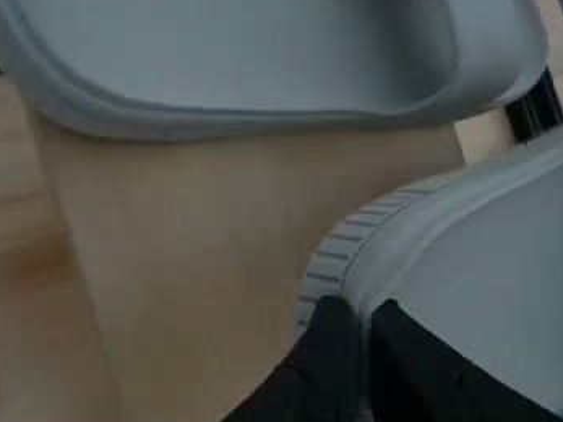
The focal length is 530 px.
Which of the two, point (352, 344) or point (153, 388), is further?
point (153, 388)

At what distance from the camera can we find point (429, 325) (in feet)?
0.47

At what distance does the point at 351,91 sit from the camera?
201mm

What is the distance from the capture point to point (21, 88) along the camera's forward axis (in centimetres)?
15.0

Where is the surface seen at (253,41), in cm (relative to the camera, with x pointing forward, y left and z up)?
(18.2, 0.9, 5.7)

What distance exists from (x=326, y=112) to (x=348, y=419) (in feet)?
0.47

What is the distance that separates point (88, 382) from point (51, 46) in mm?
217

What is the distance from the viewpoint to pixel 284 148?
0.22 m

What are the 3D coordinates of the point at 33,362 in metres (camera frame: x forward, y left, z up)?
(0.287, 0.134, -0.082)

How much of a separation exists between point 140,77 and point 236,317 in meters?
0.09

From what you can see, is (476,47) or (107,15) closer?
(107,15)

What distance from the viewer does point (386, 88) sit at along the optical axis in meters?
0.21

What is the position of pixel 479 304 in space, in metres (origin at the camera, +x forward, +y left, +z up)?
(0.156, -0.061, -0.029)

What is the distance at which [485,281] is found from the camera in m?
0.16

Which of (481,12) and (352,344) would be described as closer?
(352,344)

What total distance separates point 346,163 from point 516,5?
0.10 metres

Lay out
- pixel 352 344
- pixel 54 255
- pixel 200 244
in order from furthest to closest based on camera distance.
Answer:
pixel 54 255, pixel 200 244, pixel 352 344

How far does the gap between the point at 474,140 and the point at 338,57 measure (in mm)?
360

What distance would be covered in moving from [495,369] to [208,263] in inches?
4.12

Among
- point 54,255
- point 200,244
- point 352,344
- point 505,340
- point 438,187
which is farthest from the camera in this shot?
point 54,255

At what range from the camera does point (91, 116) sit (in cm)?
15.1

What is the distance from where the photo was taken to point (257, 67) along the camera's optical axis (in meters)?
0.18

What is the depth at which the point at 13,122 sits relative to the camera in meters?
0.31
